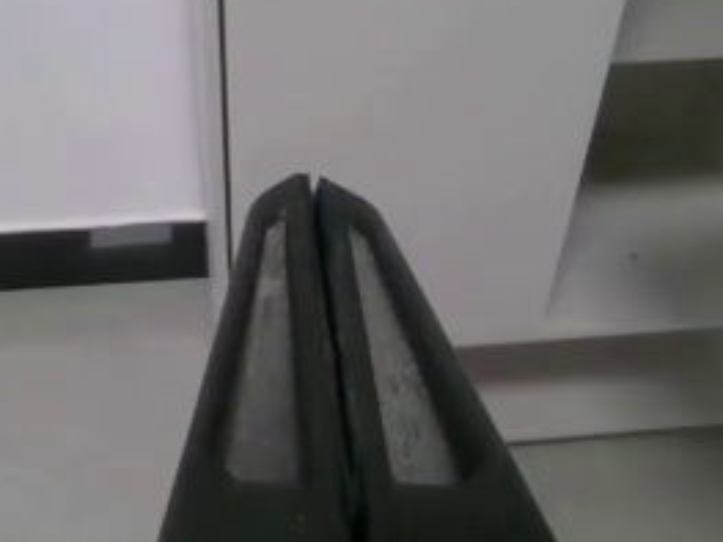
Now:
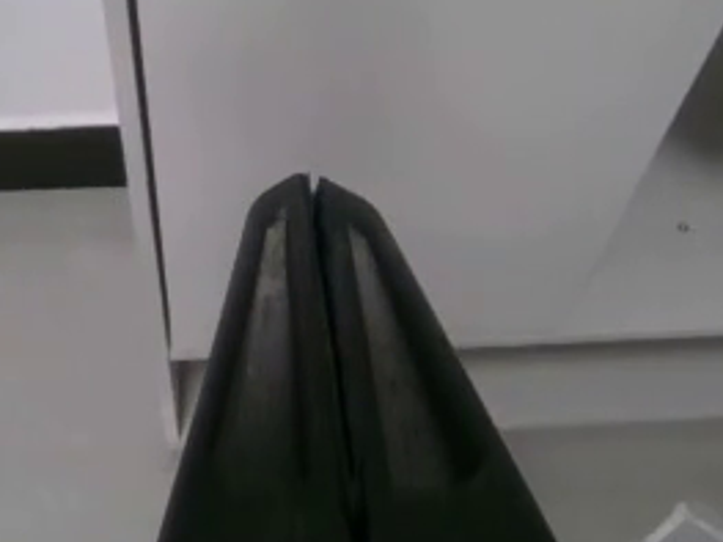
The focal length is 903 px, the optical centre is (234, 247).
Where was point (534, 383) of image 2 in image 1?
[530, 407]
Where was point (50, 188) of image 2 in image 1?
[113, 280]
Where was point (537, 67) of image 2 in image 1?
[495, 90]
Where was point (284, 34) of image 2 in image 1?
[324, 68]
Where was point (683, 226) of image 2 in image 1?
[629, 256]
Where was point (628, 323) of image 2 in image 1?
[594, 324]
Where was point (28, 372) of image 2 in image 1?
[103, 420]
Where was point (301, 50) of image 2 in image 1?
[335, 81]
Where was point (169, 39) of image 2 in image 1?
[248, 73]
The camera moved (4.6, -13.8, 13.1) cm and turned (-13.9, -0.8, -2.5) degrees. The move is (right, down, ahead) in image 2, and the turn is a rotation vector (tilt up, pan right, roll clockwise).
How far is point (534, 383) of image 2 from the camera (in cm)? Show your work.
Match in image 1: (530, 407)
Lens distortion: small
Corrected for the turn = (530, 407) rotated by (13.9, 0.8, 2.5) degrees = (537, 199)
Disparity in y = 199 - 383 = -184 px
Pixels from centre = 199 - 247 = -48 px
Depth = (focal length * move down - pixels from centre * move ahead) / disparity = (903 * (-13.8) - (-48) * 13.1) / (-184) = (-12461.4 - (-628.8)) / (-184) = -11832.6 / (-184) = 64.3 cm
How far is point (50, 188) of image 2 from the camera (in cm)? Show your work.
Match in image 1: (113, 280)
Lens distortion: small
Corrected for the turn = (113, 280) rotated by (13.9, 0.8, 2.5) degrees = (127, 53)
Disparity in y = 53 - 188 = -135 px
Pixels from centre = 53 - 247 = -194 px
Depth = (focal length * move down - pixels from centre * move ahead) / disparity = (903 * (-13.8) - (-194) * 13.1) / (-135) = (-12461.4 - (-2541.4)) / (-135) = -9920 / (-135) = 73.5 cm
